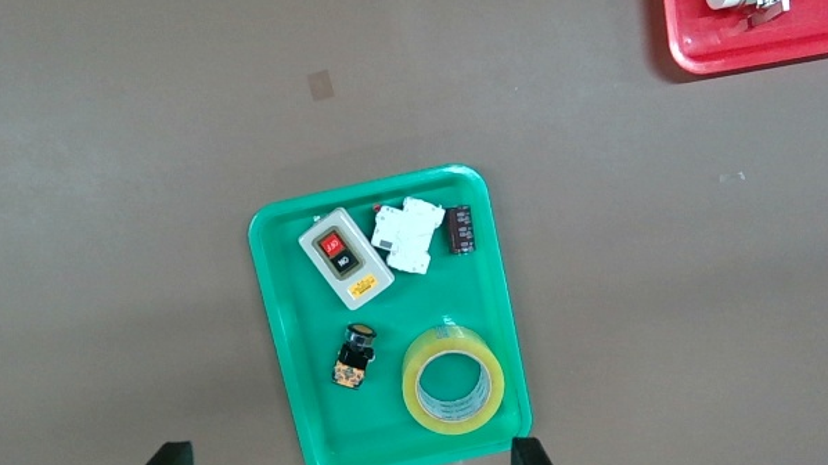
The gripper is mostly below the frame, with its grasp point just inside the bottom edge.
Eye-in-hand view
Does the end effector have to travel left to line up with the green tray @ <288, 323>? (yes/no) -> Yes
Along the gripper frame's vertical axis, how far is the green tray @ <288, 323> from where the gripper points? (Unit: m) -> Down by 0.061 metres
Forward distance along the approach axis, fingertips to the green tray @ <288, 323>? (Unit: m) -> 0.432 metres
